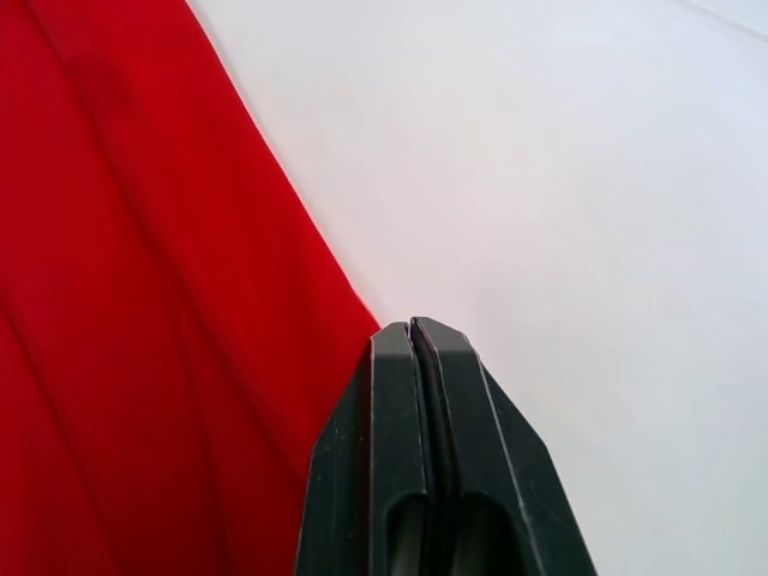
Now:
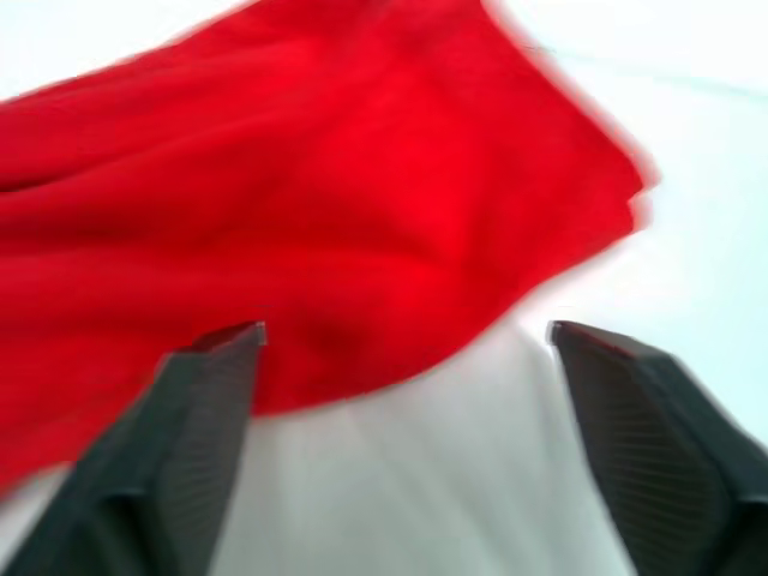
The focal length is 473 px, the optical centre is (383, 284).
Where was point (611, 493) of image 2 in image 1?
on the gripper
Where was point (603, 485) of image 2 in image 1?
on the gripper
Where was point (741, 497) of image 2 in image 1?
on the gripper
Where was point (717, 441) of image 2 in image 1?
on the gripper
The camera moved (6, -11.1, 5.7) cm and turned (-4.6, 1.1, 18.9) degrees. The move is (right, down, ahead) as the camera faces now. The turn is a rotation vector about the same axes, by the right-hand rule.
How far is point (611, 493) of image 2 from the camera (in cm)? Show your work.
Same point in image 1: it moves with the camera, so can't triangulate
Depth by eye ≈ 7.8 cm
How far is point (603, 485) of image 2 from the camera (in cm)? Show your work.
Same point in image 1: it moves with the camera, so can't triangulate
Depth by eye ≈ 8.1 cm
